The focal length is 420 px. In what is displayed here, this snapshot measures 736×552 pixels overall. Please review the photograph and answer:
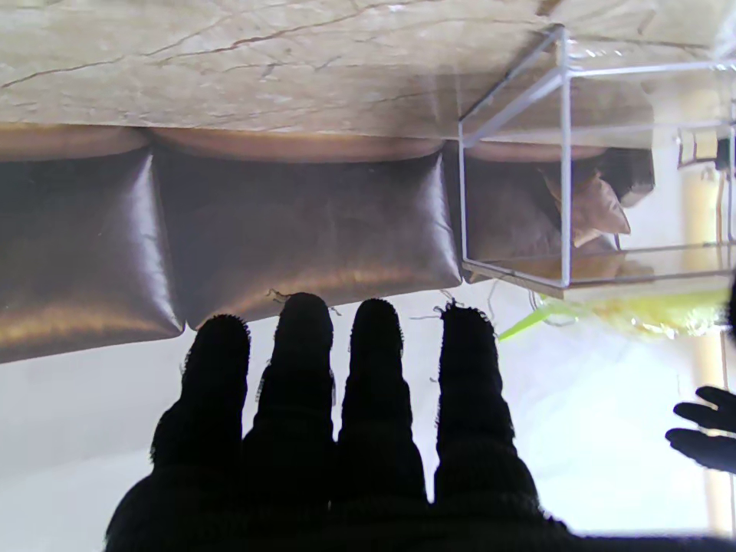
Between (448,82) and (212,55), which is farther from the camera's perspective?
(448,82)

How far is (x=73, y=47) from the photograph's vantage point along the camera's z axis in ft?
0.81

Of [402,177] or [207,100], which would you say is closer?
[207,100]

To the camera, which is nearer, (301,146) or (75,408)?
(75,408)

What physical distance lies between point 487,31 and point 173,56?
20.9 cm

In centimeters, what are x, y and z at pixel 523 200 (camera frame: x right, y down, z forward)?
(26.1, -12.8, 72.2)

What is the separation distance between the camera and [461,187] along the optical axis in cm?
64.6

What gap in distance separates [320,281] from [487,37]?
315mm

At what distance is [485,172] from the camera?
0.68 metres

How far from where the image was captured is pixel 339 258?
530 mm

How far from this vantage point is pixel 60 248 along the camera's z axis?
380mm

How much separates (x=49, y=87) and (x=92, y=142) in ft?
0.35

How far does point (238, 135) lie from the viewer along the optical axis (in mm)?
470

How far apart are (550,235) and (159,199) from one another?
623mm

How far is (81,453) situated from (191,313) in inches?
6.31

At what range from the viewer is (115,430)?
1.279ft

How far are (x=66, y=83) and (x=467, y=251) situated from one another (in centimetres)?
52.5

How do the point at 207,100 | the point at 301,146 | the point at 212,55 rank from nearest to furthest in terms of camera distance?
the point at 212,55 → the point at 207,100 → the point at 301,146

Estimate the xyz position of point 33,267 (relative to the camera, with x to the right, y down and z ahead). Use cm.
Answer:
(-30.9, -0.7, 36.8)

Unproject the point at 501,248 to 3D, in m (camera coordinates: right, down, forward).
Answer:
(0.214, -0.045, 0.689)

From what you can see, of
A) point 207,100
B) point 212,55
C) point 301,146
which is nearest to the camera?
point 212,55

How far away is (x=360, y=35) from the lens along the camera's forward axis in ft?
0.88

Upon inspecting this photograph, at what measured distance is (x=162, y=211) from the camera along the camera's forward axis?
0.43 metres
